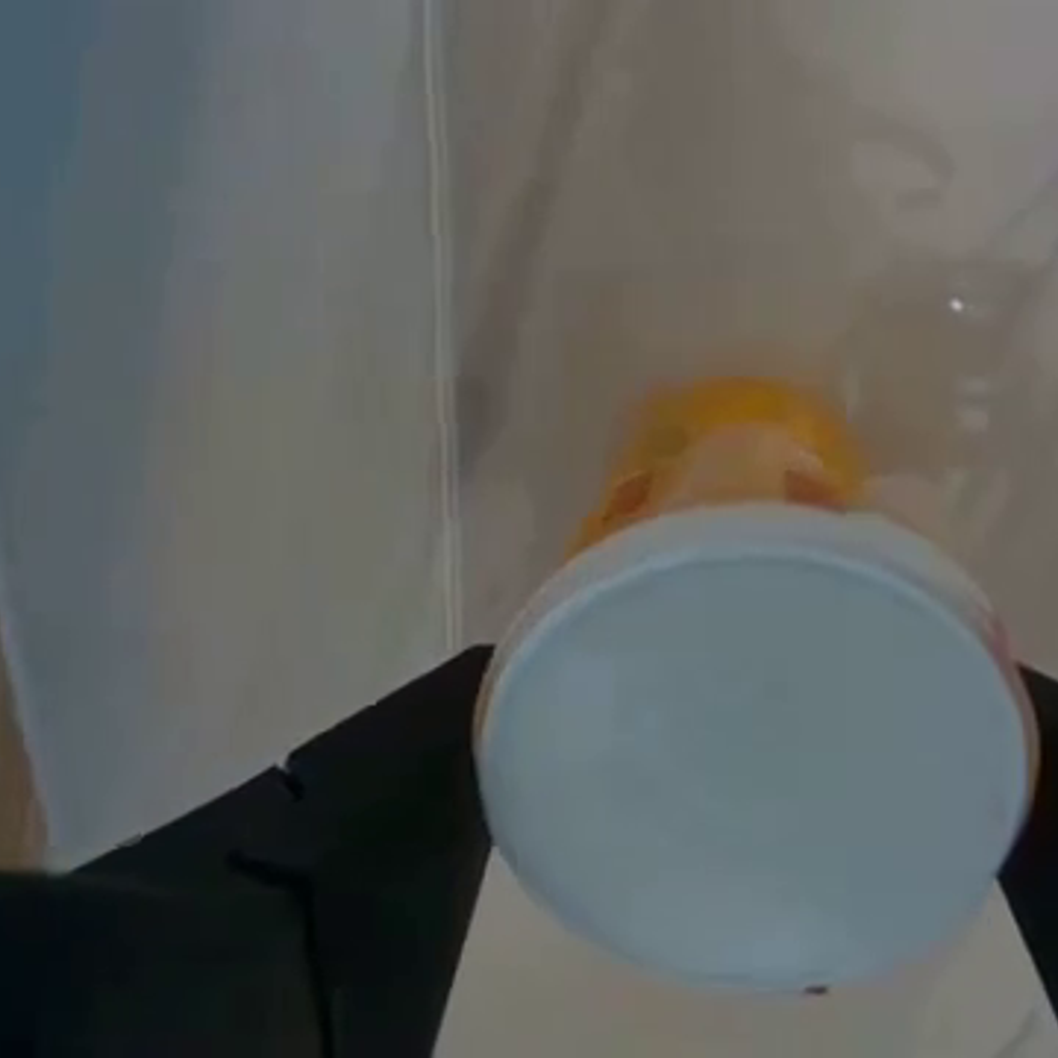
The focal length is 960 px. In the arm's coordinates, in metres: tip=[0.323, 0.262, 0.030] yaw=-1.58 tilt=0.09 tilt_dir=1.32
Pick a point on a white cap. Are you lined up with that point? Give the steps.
White cap: pixel (753, 739)
Spot straight below the gripper: (753, 704)
Gap right in the picture ≈ 0.000 m
Gap up in the picture ≈ 0.013 m (measured parallel to the ground, though from here the point appears below the landing spot)
Picture right, in the arm's axes = (cos(yaw), sin(yaw)) = (cos(-1.58), sin(-1.58)) = (-0.009, -1.000)
Picture up, in the arm's axes = (-sin(yaw), cos(yaw)) = (1.000, -0.009)
Move = gap right × picture right + gap up × picture up = 0.000 × (-0.009, -1.000) + 0.013 × (1.000, -0.009) = (0.013, 0.000) m
Goal = tip + move = (0.323, 0.262) + (0.013, 0.000) = (0.336, 0.262) m
Distance to move = √(0.013² + 0.000²) = 0.013 m
Lined up (within 0.02 m)? 0.013 < 0.02, so yes
